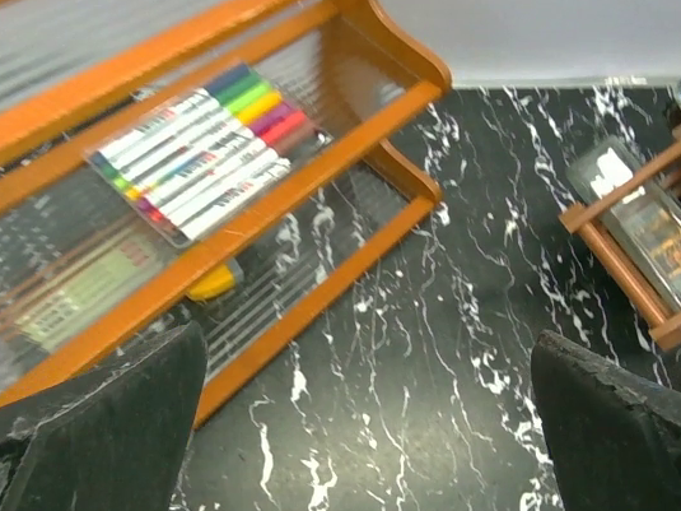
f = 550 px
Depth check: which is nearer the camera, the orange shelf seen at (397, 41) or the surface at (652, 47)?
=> orange shelf seen at (397, 41)
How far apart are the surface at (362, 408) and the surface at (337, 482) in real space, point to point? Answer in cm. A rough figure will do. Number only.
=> 7
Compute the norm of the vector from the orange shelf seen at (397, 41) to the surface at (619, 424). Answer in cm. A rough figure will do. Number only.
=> 45
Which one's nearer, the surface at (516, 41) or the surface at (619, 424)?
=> surface at (619, 424)
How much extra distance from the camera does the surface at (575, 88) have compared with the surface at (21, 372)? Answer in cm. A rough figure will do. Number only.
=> 41
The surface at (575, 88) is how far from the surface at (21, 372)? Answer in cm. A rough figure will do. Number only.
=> 72
